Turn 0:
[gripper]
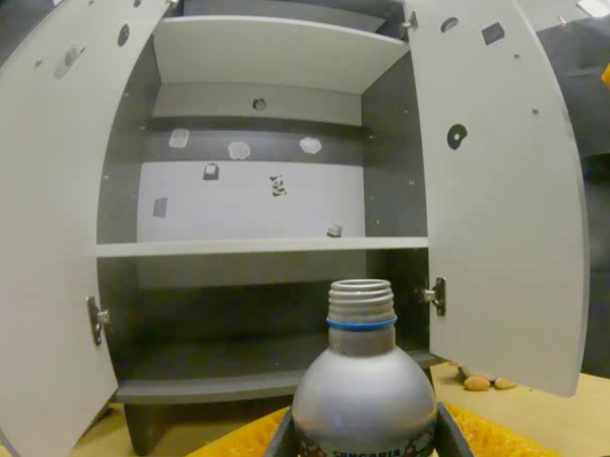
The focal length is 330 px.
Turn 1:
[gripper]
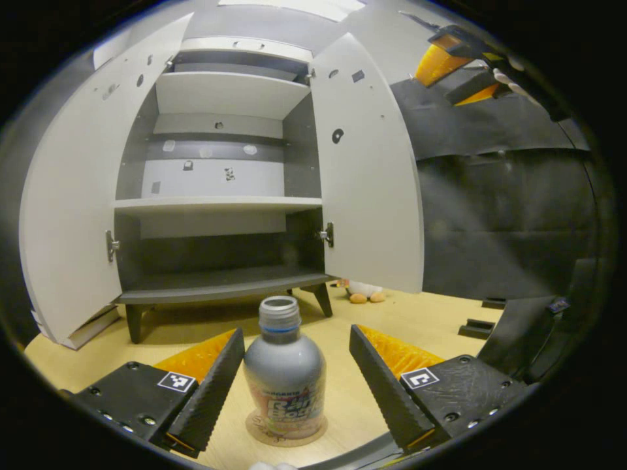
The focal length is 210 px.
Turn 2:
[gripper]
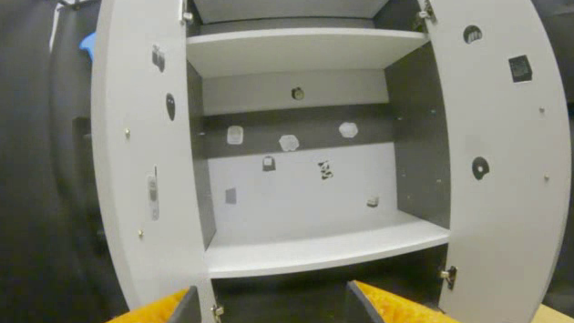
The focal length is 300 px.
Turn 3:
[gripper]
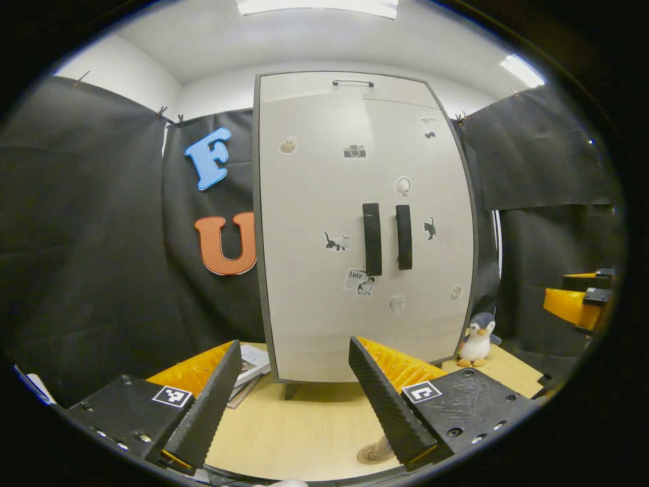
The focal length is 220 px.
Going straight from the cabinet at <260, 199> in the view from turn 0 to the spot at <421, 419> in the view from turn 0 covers 24 inches.
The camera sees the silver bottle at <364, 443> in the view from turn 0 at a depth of 3 inches.
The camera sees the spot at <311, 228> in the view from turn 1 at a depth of 22 inches.
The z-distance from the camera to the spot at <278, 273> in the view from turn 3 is 17 inches.
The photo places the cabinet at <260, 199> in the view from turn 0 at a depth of 26 inches.
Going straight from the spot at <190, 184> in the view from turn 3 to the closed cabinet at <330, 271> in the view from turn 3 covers 37 inches.
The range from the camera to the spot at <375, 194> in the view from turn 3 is 17 inches.
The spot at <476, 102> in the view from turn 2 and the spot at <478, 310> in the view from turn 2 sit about 16 inches from each other.
